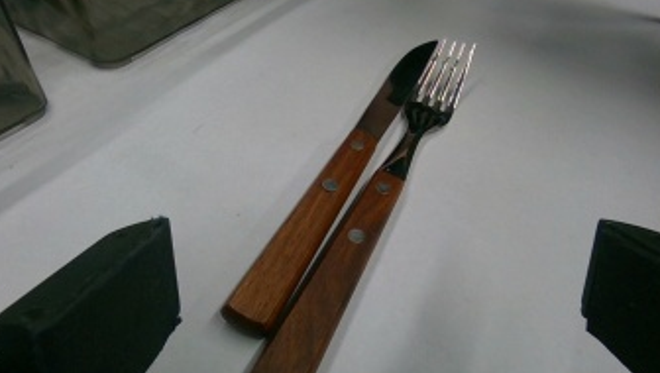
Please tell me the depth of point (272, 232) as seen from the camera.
15.8 cm
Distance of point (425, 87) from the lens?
22.9 cm
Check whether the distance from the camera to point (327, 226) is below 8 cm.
No
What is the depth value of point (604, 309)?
7.6 cm
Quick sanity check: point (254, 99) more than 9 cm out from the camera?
Yes
